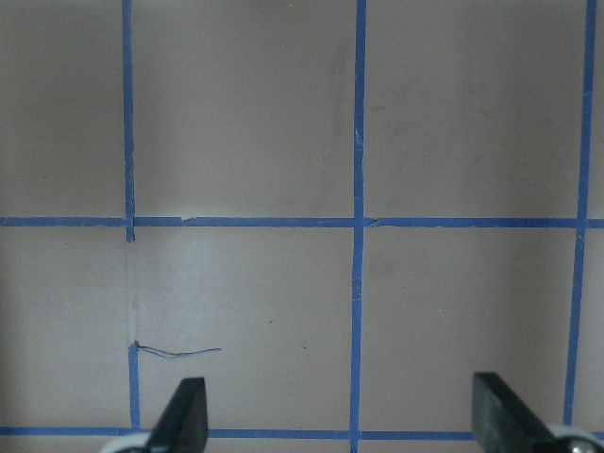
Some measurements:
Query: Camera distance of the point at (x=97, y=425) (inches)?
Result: 19.6 inches.
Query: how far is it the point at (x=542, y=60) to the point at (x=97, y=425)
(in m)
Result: 0.627 meters.
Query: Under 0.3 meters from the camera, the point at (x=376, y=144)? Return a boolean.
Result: False
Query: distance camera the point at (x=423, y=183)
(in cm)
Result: 46.8 centimeters.
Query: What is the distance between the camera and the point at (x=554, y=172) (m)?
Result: 0.464 meters.
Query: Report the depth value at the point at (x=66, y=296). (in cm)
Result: 48.4 centimeters.
